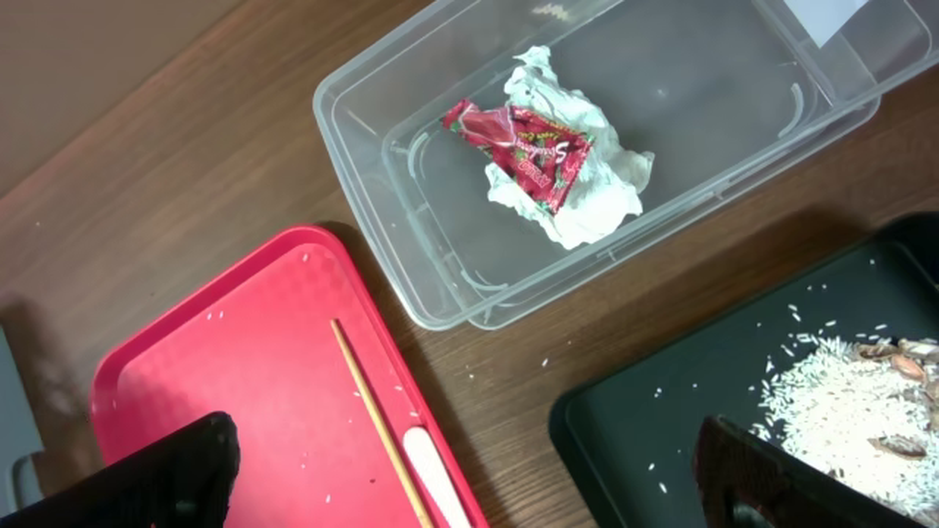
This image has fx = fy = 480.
Q: Compute the distance along the gripper's forward axis from the finger tips to the red wrapper.
[a] 10.6 inches
[b] 5.0 inches
[c] 2.4 inches
[d] 1.1 inches
A: a
Q: gripper to the red wrapper: go left or go right?
[a] right
[b] left
A: a
Q: What advance is still needed to bring the fingertips level with the white napkin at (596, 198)?
[a] 20.1 inches
[b] 13.7 inches
[c] 9.3 inches
[d] 29.4 inches
A: c
Q: Vertically, in the gripper's view, how far is the red wrapper from the jaws' center line?
A: 0.2 inches up
Q: Operator question: is the white napkin on the right of the gripper?
[a] No
[b] Yes
A: b
Q: How far forward of the tool tip is the black tray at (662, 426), along the tool axis?
[a] 4.0 inches
[b] 7.1 inches
A: b
Q: What advance is still needed to bring the fingertips level with the tub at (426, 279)?
[a] 13.6 inches
[b] 8.4 inches
[c] 22.1 inches
A: b
Q: For alignment with the black tray, is a rightward move of the end effector required?
[a] No
[b] Yes
A: b
